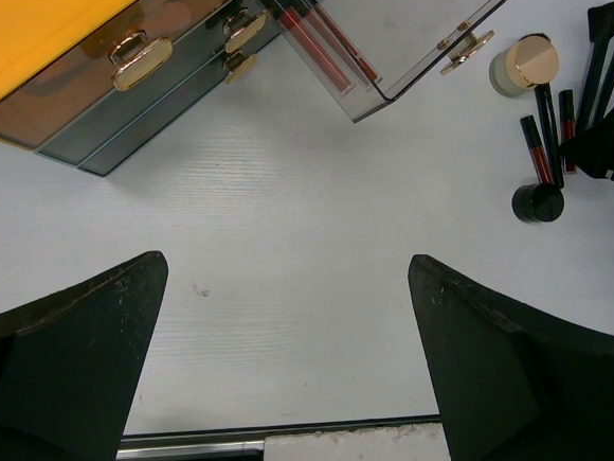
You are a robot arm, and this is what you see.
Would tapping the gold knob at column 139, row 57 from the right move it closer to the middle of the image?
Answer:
No.
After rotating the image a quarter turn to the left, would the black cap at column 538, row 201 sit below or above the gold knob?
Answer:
Above.
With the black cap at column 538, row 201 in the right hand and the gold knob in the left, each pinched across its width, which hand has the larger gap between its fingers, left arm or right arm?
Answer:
Right arm.
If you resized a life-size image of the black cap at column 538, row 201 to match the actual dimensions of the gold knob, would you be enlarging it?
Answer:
No.
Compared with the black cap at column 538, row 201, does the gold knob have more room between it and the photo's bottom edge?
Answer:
Yes.
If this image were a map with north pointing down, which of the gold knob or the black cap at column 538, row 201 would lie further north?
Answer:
The black cap.
